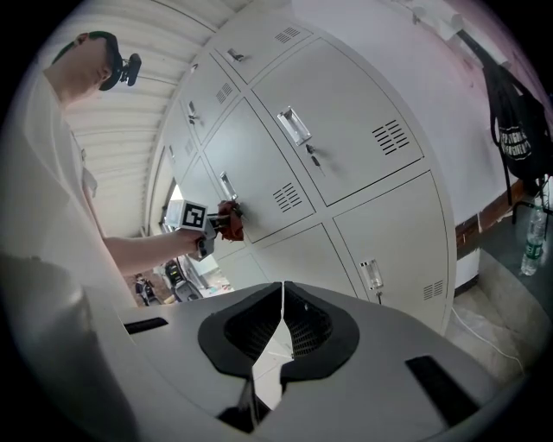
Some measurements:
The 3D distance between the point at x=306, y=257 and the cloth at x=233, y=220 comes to 25.4 centimeters.
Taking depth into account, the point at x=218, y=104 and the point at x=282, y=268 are 63.4 centimeters apart.
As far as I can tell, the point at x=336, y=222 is 31.0 centimeters from the camera.
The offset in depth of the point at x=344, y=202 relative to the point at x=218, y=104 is -6.9 centimeters.
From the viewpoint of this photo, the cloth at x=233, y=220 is 40.4 centimeters away.
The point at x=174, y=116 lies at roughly 49.0 centimeters from the camera.
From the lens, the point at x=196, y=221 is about 27.9 centimeters away.
